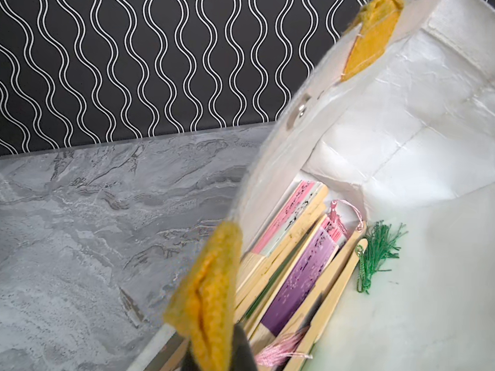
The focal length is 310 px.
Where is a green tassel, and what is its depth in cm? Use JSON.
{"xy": [382, 249], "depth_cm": 31.0}
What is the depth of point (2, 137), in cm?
56.2
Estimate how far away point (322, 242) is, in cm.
29.7
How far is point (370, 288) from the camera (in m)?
0.295
